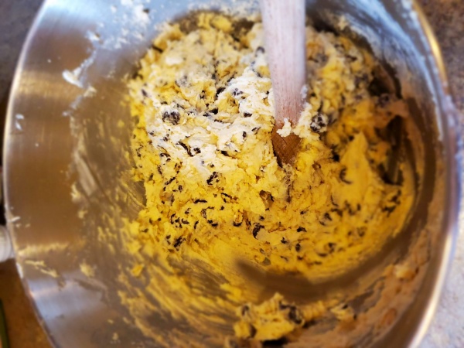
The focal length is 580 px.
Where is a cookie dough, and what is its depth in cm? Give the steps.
Position in the image: (246, 175)
Edge pixels: (160, 34), (350, 317)
Span in pixels = sqrt((350 - 160)**2 + (317 - 34)**2) = 341 px
Real span ~ 17.0 cm
Depth = focal length * real span / span in pixels = 580 * 17.0 / 341 = 28.9 cm
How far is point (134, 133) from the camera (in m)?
0.301
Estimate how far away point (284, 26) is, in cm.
23.0
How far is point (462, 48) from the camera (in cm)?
28.8
